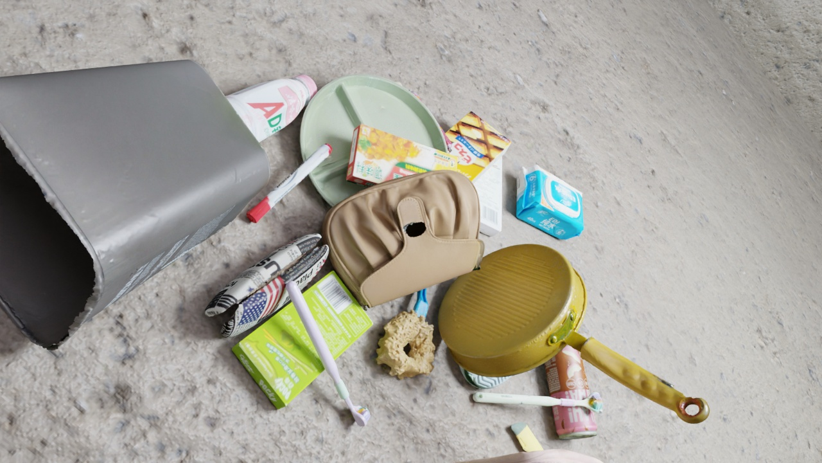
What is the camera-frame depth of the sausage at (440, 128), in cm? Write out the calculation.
Opposite edges: (413, 91), (450, 151)
True span across the view ≈ 11.1 cm
Span in the image = √((450 - 413)² + (151 - 91)²) = 70 px
Focal length ≈ 590 px
Depth = focal length · true span / span in the image = 590 · 11.1 / 70 = 93.6 cm
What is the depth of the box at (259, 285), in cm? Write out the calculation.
Opposite edges: (207, 315), (320, 234)
True span across the view ≈ 15.6 cm
Span in the image = √((320 - 207)² + (315 - 234)²) = 139 px
Depth = focal length · true span / span in the image = 590 · 15.6 / 139 = 66.2 cm
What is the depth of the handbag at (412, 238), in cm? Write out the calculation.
Opposite edges: (329, 260), (479, 206)
True span across the view ≈ 20.1 cm
Span in the image = √((479 - 329)² + (260 - 206)²) = 159 px
Depth = focal length · true span / span in the image = 590 · 20.1 / 159 = 74.6 cm
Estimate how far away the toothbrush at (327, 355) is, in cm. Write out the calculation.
Opposite edges: (286, 282), (366, 424)
True span across the view ≈ 18.1 cm
Span in the image = √((366 - 286)² + (424 - 282)²) = 163 px
Depth = focal length · true span / span in the image = 590 · 18.1 / 163 = 65.5 cm
